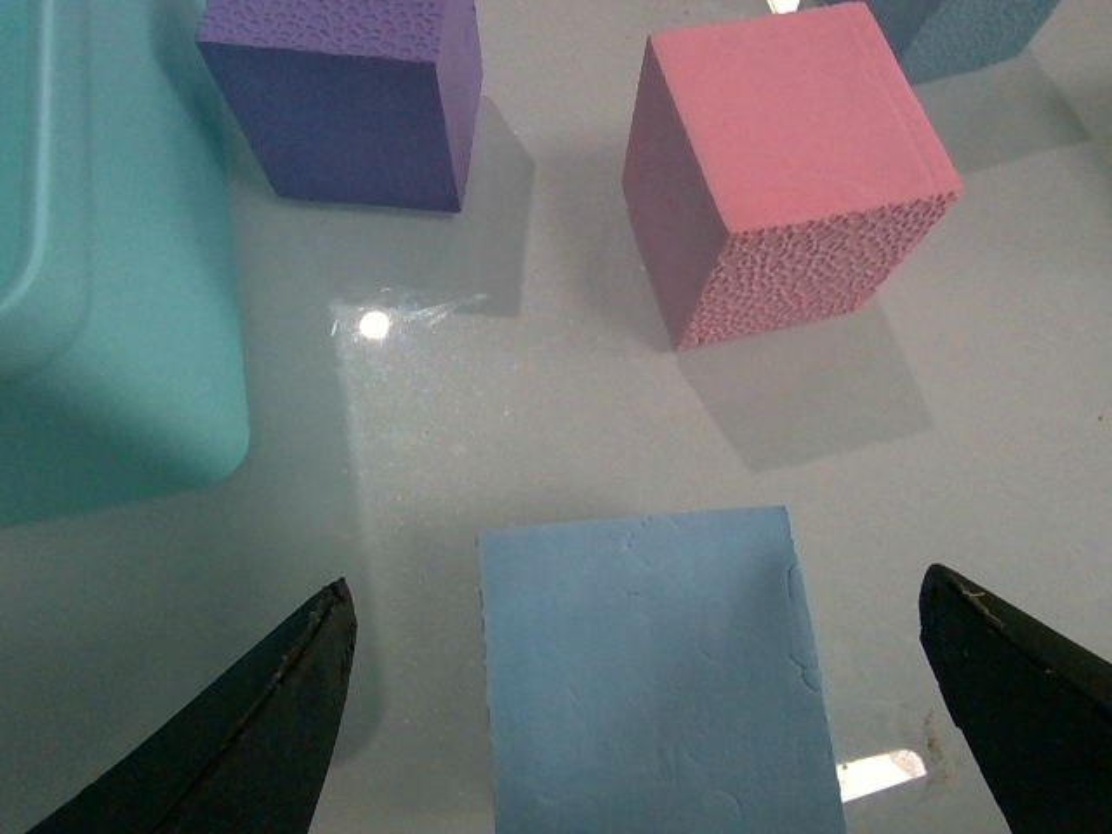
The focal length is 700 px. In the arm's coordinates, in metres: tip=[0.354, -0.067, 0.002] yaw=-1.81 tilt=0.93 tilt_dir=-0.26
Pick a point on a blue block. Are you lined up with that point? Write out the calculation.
Blue block: at (654, 694)
Spot straight below the gripper: (599, 597)
Offset right in the image ≈ 0.009 m
Offset up in the image ≈ -0.015 m
Image right, in the arm's axes = (cos(yaw), sin(yaw)) = (cos(-1.81), sin(-1.81)) = (-0.237, -0.972)
Image up, in the arm's axes = (-sin(yaw), cos(yaw)) = (0.972, -0.237)
Move = offset right * image right + offset up * image up = 0.009 * (-0.237, -0.972) + (-0.015) * (0.972, -0.237) = (-0.017, -0.005) m
Goal = tip + move = (0.354, -0.067) + (-0.017, -0.005) = (0.337, -0.072) m
Distance to move = sqrt((-0.017)^2 + (-0.005)^2) = 0.018 m
Lined up (within 0.02 m)? 0.018 < 0.02, so yes
